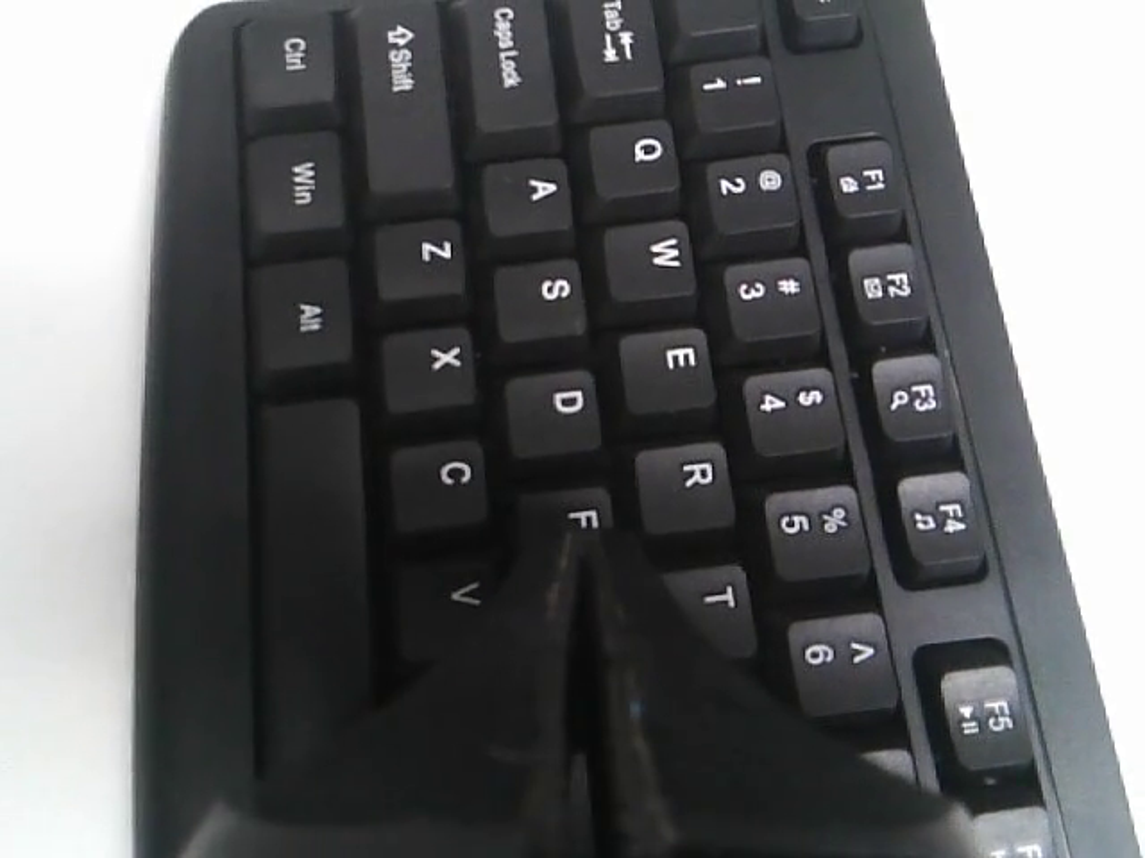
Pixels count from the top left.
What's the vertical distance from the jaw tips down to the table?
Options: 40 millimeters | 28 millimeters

28 millimeters

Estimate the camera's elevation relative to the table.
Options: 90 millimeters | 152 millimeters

152 millimeters

